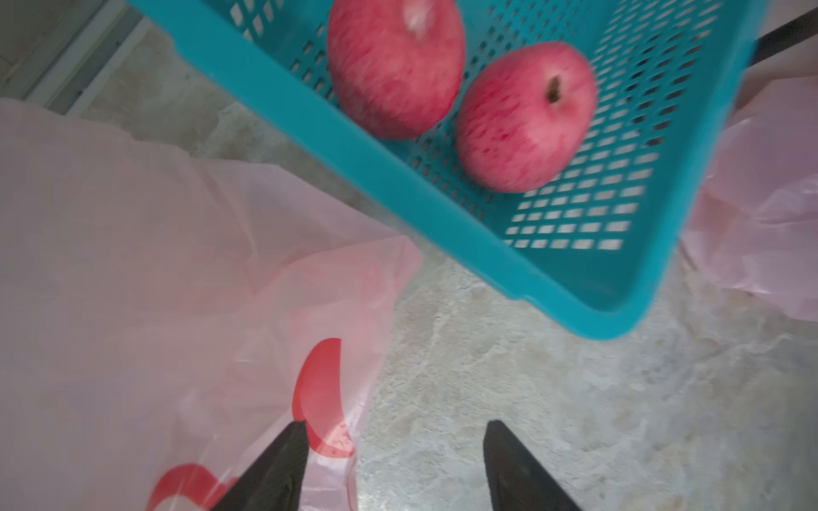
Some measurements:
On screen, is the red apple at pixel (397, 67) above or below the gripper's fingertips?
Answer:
Above
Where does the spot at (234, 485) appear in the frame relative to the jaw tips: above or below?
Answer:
Below
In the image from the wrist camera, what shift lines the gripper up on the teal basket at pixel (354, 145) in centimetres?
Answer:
Left: 1.5 centimetres, then up: 7.9 centimetres
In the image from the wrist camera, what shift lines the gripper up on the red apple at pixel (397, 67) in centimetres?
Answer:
Left: 0.0 centimetres, then up: 10.6 centimetres
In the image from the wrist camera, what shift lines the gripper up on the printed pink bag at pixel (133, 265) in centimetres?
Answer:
Left: 15.0 centimetres, then up: 1.6 centimetres
